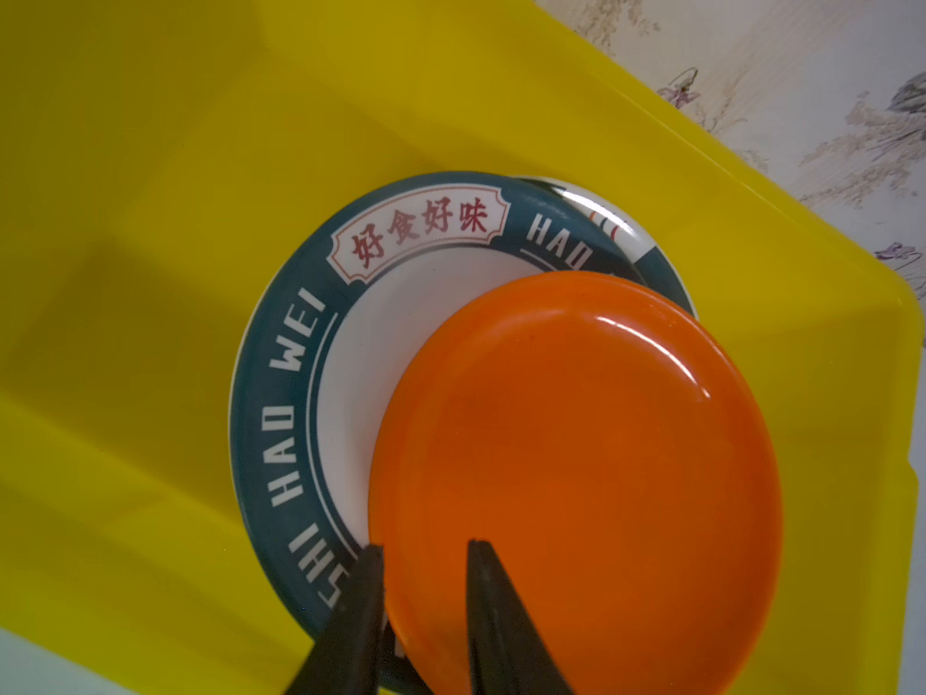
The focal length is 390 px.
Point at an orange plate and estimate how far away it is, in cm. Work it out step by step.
Location: (573, 435)
Edges: (371, 483), (778, 483)
Span in pixels = 778 − 371 = 407 px
Actual span ≈ 14.9 cm
Depth = focal length × actual span / span in pixels = 390 × 14.9 / 407 = 14.3 cm
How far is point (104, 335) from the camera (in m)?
0.182
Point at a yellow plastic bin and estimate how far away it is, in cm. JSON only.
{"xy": [87, 136], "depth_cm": 15.8}
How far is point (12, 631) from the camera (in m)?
0.089
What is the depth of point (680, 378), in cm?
15.6
